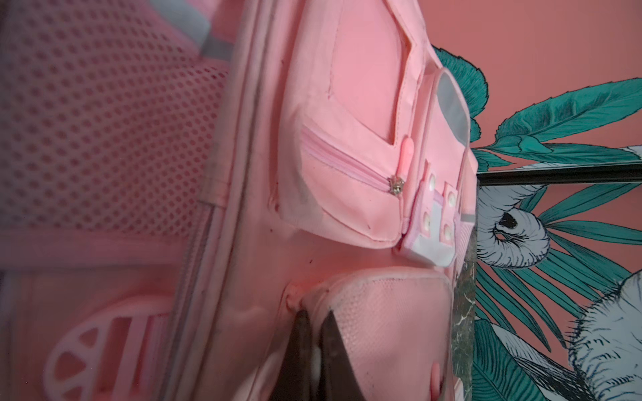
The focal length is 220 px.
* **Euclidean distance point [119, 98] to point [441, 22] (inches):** 13.6
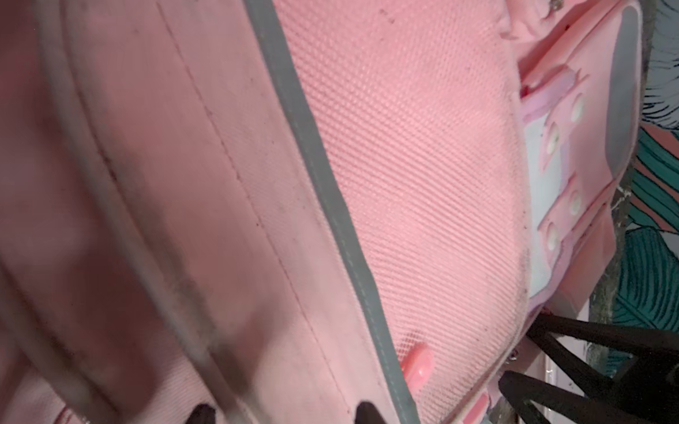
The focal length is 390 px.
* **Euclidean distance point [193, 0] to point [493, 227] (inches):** 5.9
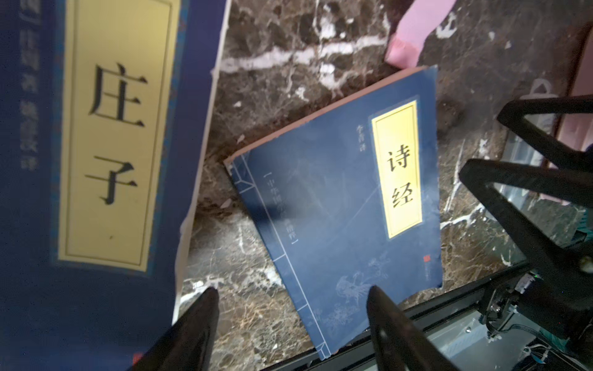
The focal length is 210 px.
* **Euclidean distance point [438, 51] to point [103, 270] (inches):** 8.9
